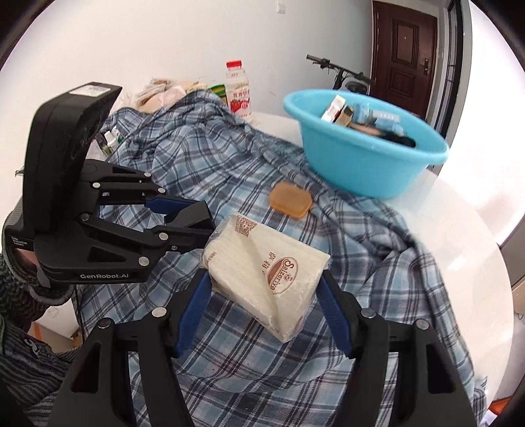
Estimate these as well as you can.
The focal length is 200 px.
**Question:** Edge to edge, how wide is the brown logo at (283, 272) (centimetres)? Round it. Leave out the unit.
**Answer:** 2

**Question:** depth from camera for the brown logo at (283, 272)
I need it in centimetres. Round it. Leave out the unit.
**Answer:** 11

